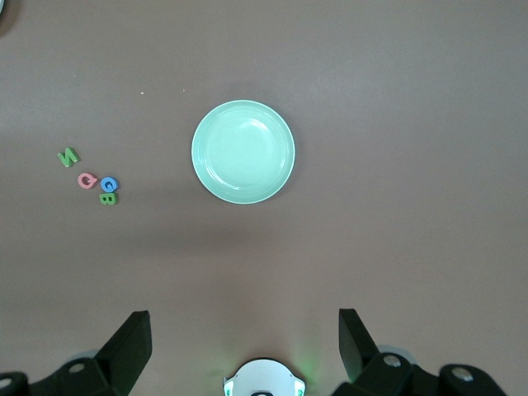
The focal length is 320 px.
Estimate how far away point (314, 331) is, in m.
0.72
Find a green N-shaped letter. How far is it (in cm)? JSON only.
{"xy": [68, 157], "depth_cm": 64.3}
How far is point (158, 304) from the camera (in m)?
0.71
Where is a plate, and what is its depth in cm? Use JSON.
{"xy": [242, 150], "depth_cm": 63.1}
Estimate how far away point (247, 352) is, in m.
0.73
